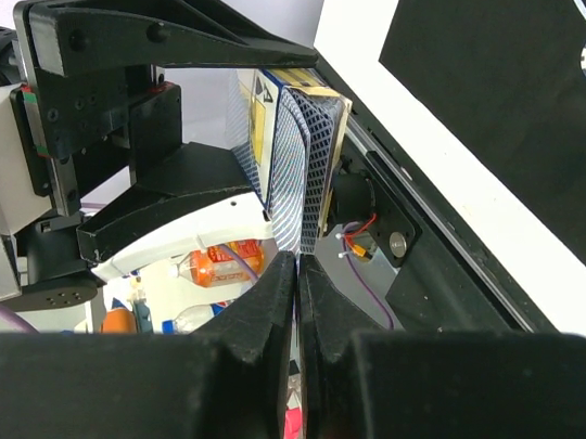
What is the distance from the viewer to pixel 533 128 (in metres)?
0.33

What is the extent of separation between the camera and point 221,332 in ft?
0.25

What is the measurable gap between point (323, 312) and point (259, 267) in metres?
0.87

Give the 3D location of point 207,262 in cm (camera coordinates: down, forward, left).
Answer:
(9.1, 91.2, 17.9)

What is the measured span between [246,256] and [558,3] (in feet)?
2.41

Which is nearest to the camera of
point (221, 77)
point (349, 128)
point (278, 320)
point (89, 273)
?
point (278, 320)

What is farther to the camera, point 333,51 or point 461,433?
point 333,51

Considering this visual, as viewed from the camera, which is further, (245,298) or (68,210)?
(68,210)

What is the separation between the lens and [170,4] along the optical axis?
0.20 meters

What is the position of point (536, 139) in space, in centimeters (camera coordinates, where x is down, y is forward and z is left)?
(-6.4, 33.2, -19.5)

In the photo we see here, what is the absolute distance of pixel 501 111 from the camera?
35.8cm

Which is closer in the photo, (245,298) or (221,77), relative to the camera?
(245,298)

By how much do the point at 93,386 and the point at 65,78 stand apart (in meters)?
0.17

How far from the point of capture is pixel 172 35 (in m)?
0.18

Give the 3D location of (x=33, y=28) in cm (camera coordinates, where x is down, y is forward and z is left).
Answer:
(-6.7, 14.9, 9.2)

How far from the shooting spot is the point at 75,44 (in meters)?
0.16

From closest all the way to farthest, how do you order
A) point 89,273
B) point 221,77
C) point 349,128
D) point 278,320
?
point 278,320 < point 89,273 < point 349,128 < point 221,77

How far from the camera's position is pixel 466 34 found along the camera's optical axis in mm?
382

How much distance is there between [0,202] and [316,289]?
14.2 cm

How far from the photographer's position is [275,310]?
0.09 meters

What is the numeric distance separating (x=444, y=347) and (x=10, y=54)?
0.786 feet

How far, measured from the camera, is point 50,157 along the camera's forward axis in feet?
0.58

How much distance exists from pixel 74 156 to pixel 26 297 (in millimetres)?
288
